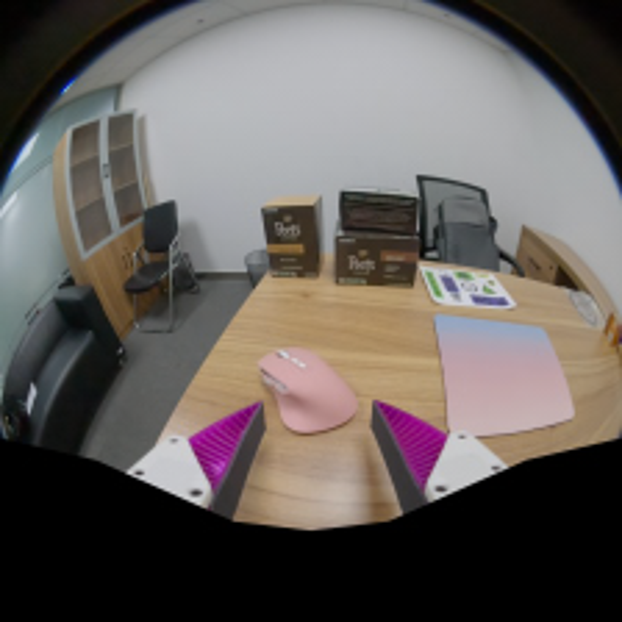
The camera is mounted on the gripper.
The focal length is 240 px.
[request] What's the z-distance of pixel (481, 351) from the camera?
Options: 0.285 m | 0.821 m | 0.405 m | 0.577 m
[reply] 0.285 m
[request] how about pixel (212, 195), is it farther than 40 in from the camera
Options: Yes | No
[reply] Yes
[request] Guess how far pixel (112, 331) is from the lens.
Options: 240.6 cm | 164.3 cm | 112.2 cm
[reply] 112.2 cm
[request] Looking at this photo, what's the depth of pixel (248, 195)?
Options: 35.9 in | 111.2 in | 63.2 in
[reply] 63.2 in
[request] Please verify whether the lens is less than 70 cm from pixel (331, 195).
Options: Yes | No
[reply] No
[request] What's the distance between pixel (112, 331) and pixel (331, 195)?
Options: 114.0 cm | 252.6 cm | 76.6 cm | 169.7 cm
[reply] 169.7 cm
